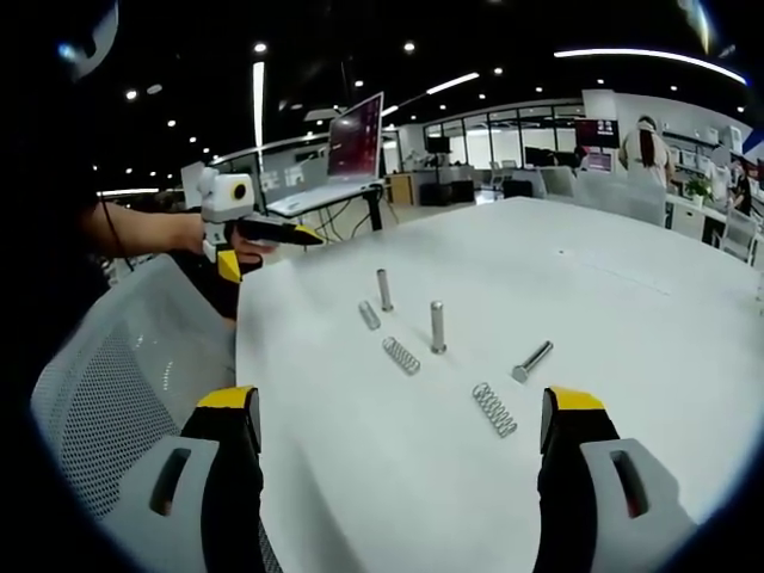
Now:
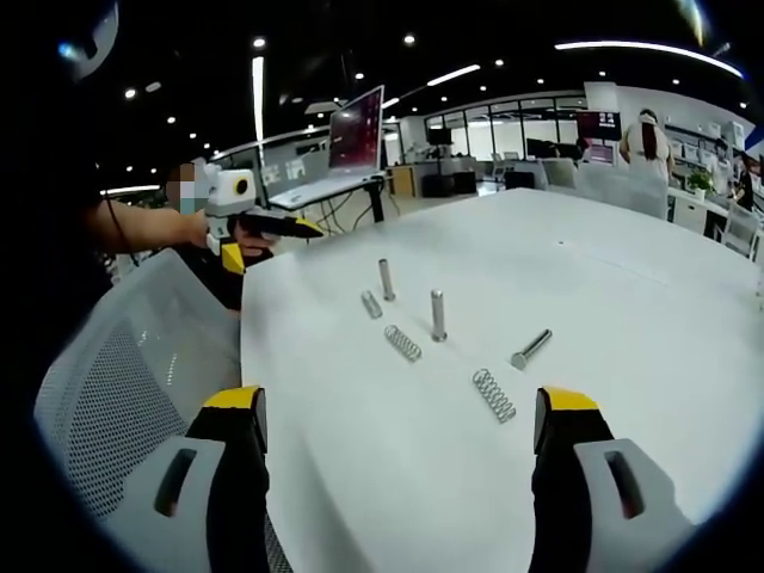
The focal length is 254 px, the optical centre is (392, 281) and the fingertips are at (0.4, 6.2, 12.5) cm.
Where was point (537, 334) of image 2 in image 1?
[538, 346]
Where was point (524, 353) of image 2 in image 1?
[525, 366]
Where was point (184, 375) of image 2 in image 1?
[180, 381]
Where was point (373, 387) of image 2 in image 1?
[370, 400]
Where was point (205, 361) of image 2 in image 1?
[202, 371]
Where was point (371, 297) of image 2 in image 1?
[369, 308]
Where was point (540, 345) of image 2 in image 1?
[541, 357]
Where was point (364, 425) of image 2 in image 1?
[361, 438]
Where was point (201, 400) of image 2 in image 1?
[194, 401]
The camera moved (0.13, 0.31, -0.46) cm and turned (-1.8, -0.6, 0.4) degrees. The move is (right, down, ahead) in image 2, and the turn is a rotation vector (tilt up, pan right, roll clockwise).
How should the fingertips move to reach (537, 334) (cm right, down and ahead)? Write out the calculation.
In image 1: (538, 346)
Lens distortion: too large to triangulate
Depth by eye: about 24.1 cm
Right of the camera: about 15.9 cm
Down from the camera: about 5.9 cm
Offset = (right, down, depth) - fingertips = (15.9, 5.9, 24.1) - (0.4, 6.2, 12.5) = (15.5, -0.3, 11.6) cm
If I closed now, would that point be between the fingertips? no
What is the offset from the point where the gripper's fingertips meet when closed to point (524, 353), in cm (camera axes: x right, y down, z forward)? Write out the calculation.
In image 1: (525, 366)
Lens distortion: too large to triangulate
Depth by eye: about 21.3 cm
Right of the camera: about 12.7 cm
Down from the camera: about 7.0 cm
Offset = (right, down, depth) - fingertips = (12.7, 7.0, 21.3) - (0.4, 6.2, 12.5) = (12.3, 0.8, 8.8) cm
If I closed now, would that point be between the fingertips? no
